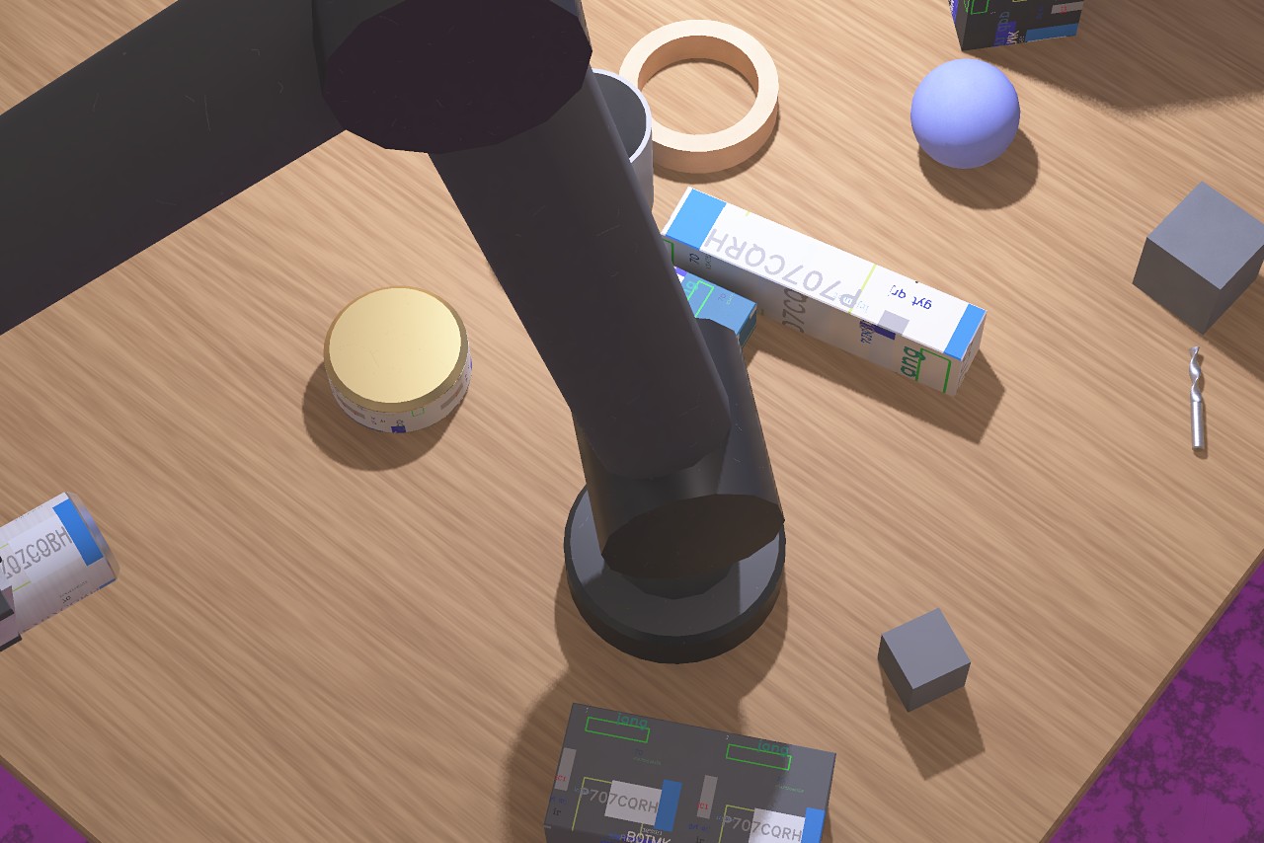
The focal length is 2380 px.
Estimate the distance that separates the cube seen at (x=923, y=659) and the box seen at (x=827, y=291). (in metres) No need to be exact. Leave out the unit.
0.2
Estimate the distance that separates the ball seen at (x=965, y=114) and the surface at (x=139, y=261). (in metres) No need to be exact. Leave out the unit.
0.5
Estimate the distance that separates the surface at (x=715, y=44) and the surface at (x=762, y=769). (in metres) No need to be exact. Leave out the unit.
0.5
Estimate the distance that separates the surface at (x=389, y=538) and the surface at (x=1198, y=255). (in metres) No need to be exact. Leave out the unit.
0.5
